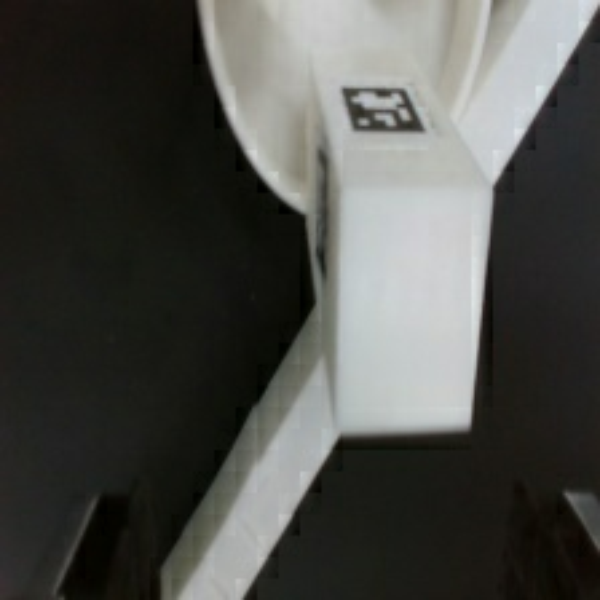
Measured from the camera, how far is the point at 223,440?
0.201 meters

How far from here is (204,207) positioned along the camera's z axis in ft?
0.593

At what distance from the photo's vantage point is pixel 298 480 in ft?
0.573

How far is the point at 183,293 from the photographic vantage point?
186 millimetres

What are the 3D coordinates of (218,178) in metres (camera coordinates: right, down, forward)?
(-0.036, -0.028, 0.179)

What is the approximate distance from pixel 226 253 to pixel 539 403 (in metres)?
0.166

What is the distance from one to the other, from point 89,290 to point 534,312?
0.208m

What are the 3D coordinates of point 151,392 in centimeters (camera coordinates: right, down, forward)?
(-7.0, 2.5, 19.3)

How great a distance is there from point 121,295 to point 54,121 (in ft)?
0.151

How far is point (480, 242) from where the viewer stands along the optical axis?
99mm

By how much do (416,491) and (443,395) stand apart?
12.6 cm

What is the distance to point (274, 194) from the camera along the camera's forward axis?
0.601 feet

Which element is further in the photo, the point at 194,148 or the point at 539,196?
the point at 539,196

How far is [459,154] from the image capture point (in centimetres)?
10.6

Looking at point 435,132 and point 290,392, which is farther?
point 290,392

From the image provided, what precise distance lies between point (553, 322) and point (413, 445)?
7.8cm

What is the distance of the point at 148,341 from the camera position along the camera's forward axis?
0.188 metres

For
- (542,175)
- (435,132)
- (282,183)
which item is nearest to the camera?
(435,132)

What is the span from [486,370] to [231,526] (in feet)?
0.431

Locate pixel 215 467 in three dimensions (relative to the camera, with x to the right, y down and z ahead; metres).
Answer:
(-0.043, 0.046, 0.203)

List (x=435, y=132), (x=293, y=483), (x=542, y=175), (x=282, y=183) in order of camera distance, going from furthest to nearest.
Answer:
1. (x=542, y=175)
2. (x=293, y=483)
3. (x=282, y=183)
4. (x=435, y=132)

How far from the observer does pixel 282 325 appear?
0.194 metres

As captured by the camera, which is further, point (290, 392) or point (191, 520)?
point (191, 520)
